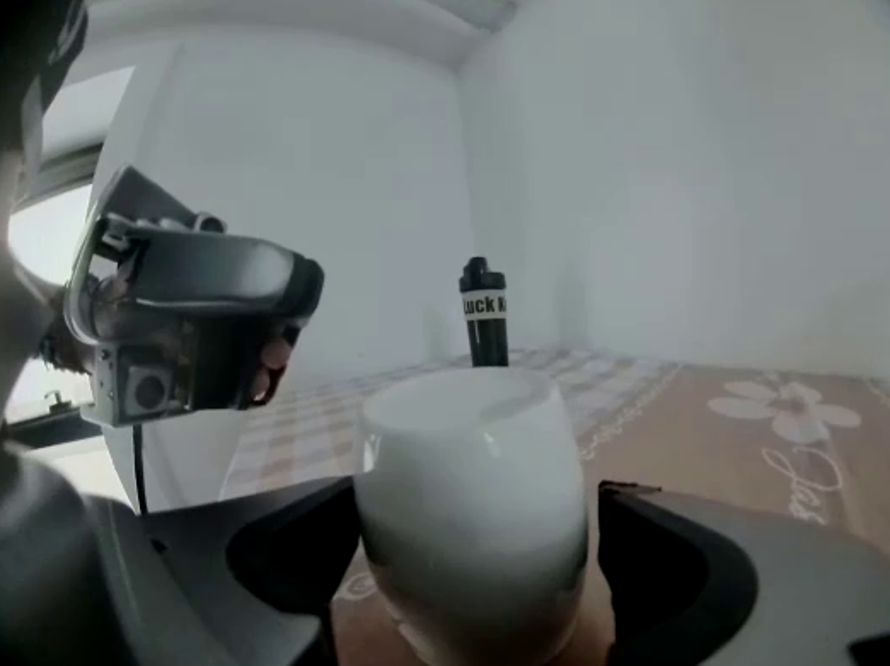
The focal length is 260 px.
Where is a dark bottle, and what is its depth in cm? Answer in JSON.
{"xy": [479, 285], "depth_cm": 43.5}
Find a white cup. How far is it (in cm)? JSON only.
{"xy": [471, 479], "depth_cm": 5.5}
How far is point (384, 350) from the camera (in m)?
0.661
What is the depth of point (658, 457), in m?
0.163
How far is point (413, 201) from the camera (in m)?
0.659
